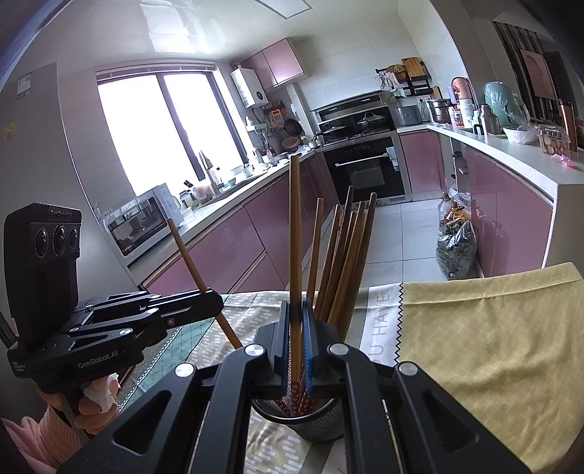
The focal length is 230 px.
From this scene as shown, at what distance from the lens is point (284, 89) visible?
231.5cm

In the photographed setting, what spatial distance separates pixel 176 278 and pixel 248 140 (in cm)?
193.0

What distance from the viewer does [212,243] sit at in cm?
102.5

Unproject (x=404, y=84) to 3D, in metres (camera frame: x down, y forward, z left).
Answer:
(-1.911, 1.767, -1.250)

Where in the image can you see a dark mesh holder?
[317,423]

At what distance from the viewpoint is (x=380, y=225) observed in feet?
6.441

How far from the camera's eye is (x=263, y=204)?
1.417m

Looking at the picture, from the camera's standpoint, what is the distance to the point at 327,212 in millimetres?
2398

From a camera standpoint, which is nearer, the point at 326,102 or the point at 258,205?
the point at 258,205

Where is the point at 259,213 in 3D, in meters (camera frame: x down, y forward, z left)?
(-0.242, 1.371, 0.214)

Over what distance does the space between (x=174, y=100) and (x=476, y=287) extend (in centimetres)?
236.2

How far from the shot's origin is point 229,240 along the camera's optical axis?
1.128 m

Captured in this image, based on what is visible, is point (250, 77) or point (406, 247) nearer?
point (406, 247)

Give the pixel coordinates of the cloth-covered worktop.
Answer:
(492, 328)

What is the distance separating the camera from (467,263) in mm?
979

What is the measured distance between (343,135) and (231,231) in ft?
5.764

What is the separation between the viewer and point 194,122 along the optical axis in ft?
5.710

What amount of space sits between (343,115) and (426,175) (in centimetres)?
117.9
